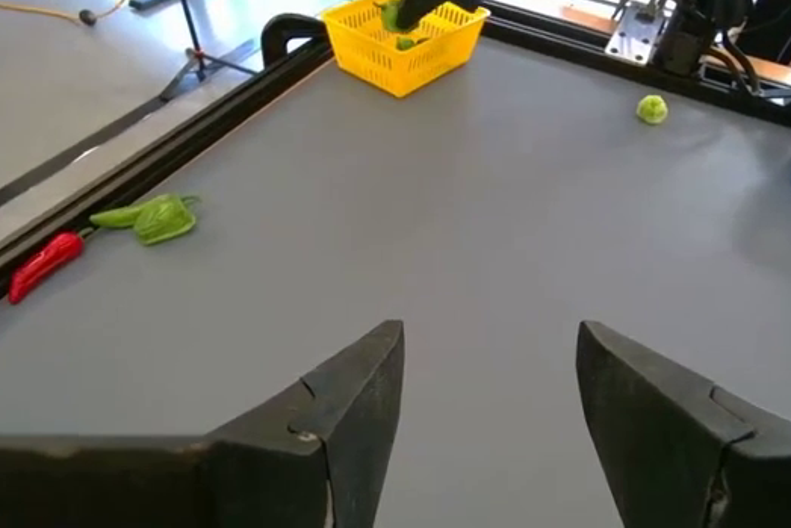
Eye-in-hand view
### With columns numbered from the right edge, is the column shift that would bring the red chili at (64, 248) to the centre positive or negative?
Negative

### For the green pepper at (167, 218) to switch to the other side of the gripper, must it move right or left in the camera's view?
Right

